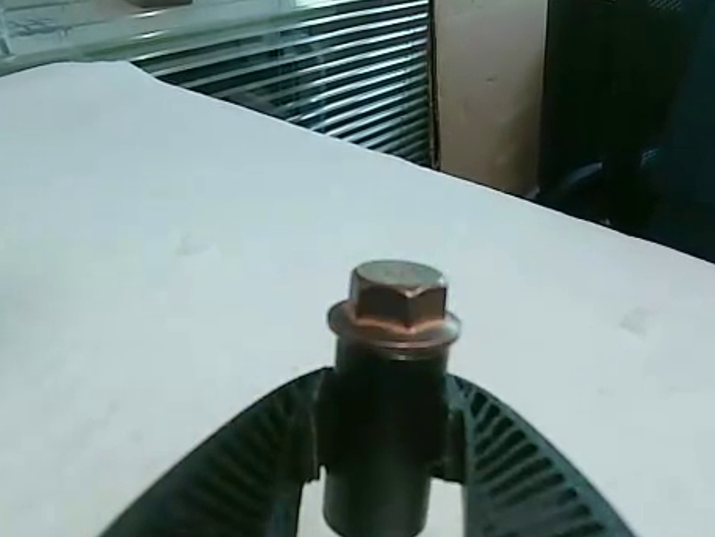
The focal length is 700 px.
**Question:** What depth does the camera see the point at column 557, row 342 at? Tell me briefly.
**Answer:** I'd say 349 millimetres.

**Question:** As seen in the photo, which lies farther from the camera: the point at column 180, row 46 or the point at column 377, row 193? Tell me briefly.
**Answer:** That would be the point at column 180, row 46.

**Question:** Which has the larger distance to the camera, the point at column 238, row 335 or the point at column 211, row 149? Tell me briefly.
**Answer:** The point at column 211, row 149 is the farther one.

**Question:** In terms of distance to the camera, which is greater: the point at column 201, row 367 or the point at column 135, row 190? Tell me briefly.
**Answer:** The farther one is the point at column 135, row 190.

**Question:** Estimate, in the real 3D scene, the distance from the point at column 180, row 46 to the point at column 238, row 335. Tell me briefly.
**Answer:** 875 millimetres or so.

